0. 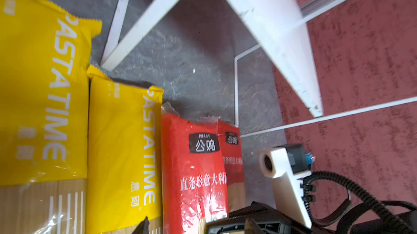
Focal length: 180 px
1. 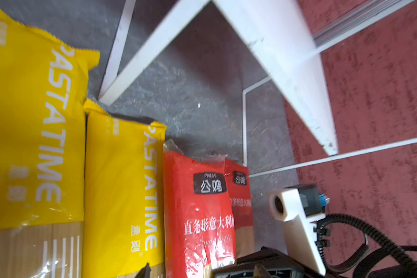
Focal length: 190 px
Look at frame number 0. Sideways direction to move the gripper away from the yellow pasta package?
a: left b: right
b
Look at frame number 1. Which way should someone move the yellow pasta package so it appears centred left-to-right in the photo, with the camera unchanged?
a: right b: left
a
